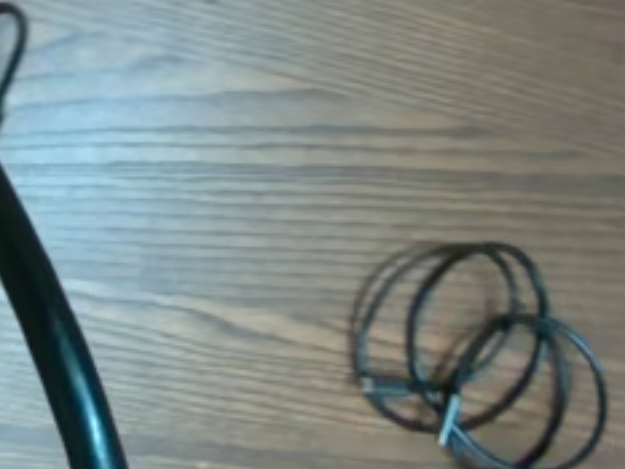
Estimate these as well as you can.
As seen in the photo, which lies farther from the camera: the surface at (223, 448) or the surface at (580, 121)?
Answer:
the surface at (580, 121)
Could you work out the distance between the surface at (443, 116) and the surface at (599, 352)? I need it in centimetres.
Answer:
18.0 centimetres
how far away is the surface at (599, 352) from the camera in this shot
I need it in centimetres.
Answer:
56.8 centimetres
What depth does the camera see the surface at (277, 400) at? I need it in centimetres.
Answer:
46.5 centimetres
